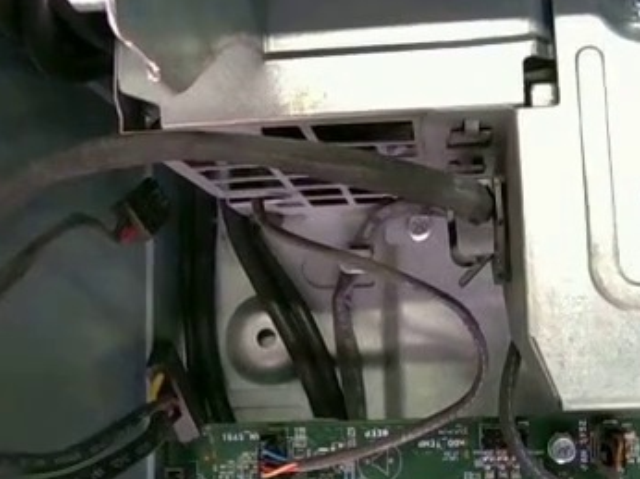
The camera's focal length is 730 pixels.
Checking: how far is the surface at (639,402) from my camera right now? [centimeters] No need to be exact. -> I'd say 12 centimeters.
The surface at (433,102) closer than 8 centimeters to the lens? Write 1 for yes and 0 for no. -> 0
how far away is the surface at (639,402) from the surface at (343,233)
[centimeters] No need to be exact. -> roughly 12 centimeters
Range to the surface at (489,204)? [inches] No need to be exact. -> It's about 5 inches away.
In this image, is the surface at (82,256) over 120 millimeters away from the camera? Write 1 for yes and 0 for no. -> 1
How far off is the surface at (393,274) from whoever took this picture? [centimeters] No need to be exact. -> The surface at (393,274) sits about 21 centimeters away.
